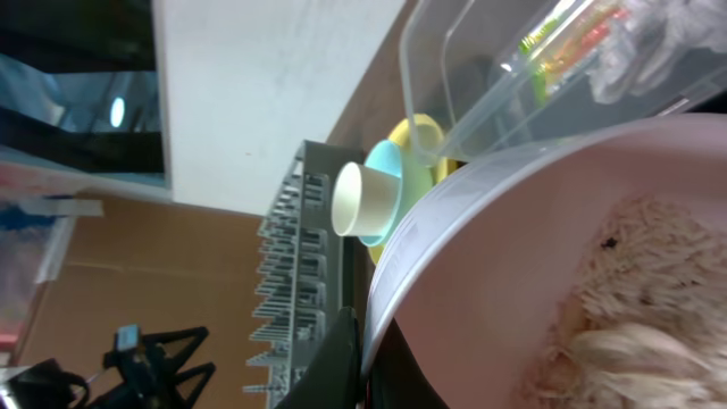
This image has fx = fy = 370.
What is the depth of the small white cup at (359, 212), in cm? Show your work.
Actual size: about 6.7 cm
Endpoints: (352, 236), (373, 170)
Apparent size = sqrt((373 - 352)^2 + (236 - 170)^2) = 69 px
Distance = focal length * actual size / apparent size = 370 * 6.7 / 69 = 35.9 cm
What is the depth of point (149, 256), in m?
1.034
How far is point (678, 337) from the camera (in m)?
0.135
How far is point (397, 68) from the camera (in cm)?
54.9
